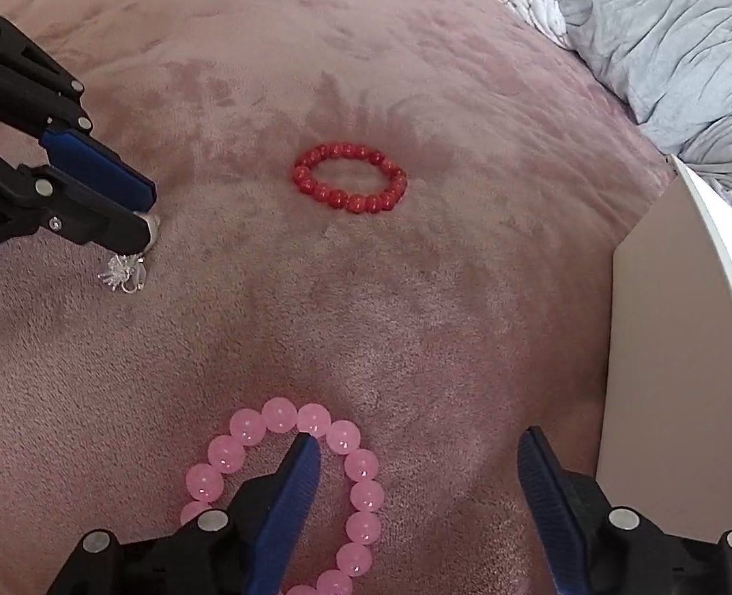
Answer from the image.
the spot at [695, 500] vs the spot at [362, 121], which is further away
The spot at [362, 121] is further.
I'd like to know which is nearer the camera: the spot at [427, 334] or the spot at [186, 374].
Looks like the spot at [186, 374].
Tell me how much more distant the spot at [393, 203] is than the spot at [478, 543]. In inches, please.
Roughly 3.8in farther from the camera.
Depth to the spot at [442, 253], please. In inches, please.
8.4in from the camera.
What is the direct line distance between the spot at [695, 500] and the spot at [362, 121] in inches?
Approximately 11.2in.
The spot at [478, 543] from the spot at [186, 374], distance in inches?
Just about 4.8in.
